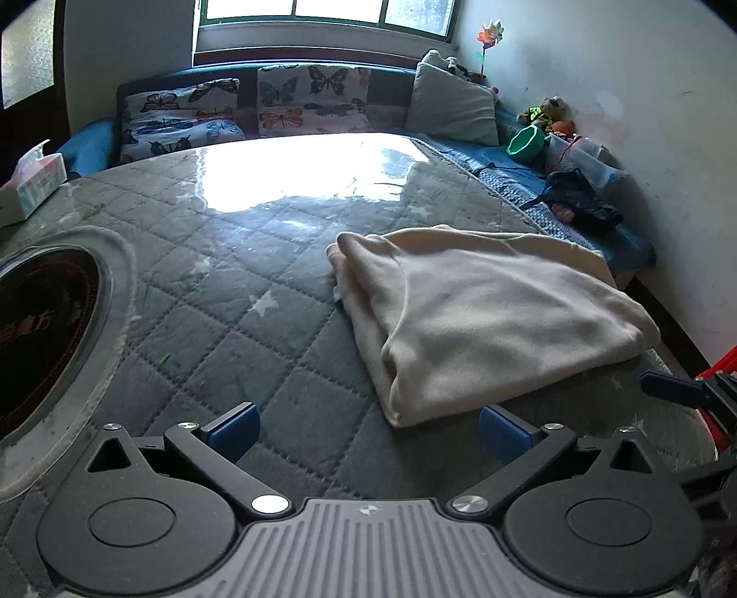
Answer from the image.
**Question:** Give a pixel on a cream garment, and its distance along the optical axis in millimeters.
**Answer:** x=488, y=313, 226 mm

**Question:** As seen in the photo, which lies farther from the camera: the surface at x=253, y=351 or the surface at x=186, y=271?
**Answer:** surface at x=186, y=271

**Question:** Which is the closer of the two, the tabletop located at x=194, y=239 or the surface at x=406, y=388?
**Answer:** surface at x=406, y=388

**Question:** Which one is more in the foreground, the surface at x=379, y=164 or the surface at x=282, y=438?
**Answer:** surface at x=282, y=438

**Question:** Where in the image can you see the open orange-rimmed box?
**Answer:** can't see any open orange-rimmed box

